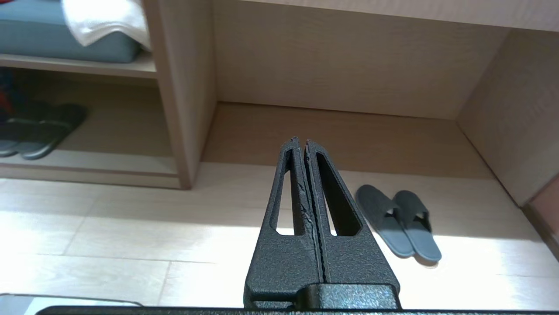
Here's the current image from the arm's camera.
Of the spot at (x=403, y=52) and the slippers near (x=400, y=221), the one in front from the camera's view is the slippers near (x=400, y=221).
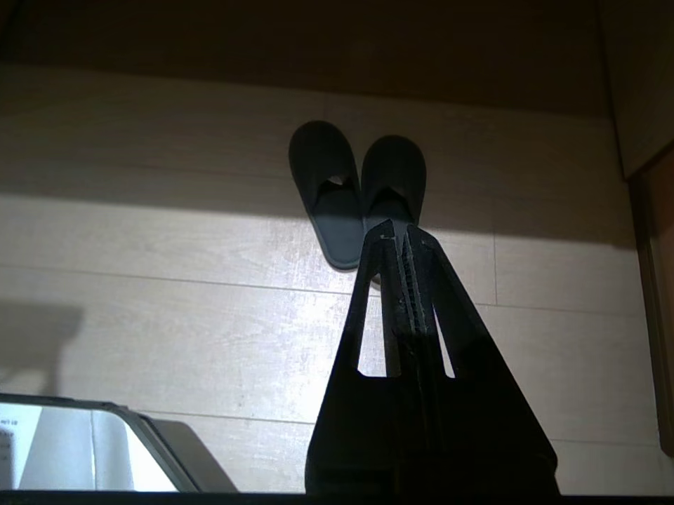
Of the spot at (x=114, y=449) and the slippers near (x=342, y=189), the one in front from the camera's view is the spot at (x=114, y=449).
